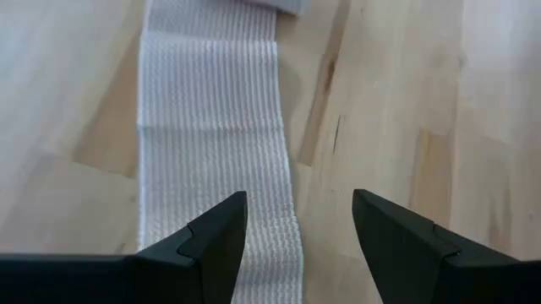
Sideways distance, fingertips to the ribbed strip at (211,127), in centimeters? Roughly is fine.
4 cm to the left
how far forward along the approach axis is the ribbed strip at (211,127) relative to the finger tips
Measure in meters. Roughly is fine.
About 0.05 m
